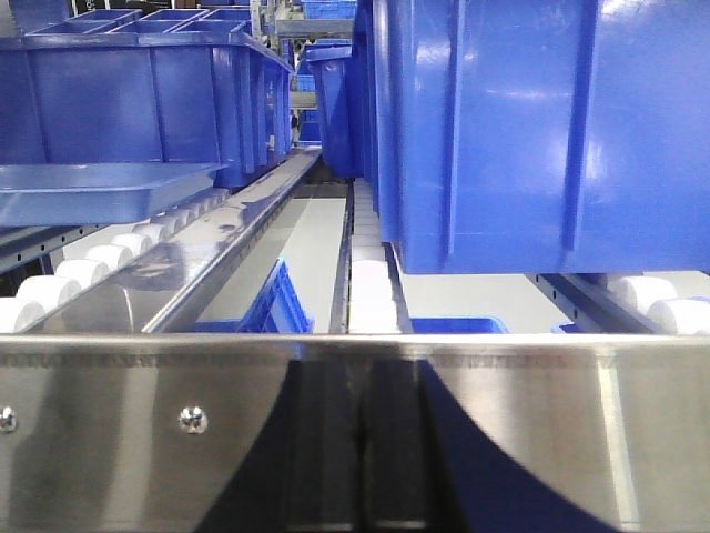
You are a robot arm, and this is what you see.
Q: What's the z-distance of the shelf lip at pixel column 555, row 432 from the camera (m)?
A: About 0.181 metres
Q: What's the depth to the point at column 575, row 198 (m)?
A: About 0.292 metres
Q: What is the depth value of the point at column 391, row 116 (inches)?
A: About 12.6 inches
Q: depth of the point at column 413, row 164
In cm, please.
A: About 28.8 centimetres
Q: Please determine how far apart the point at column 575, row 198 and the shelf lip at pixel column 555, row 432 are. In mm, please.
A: About 150 millimetres
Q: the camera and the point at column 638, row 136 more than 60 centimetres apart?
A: Nope
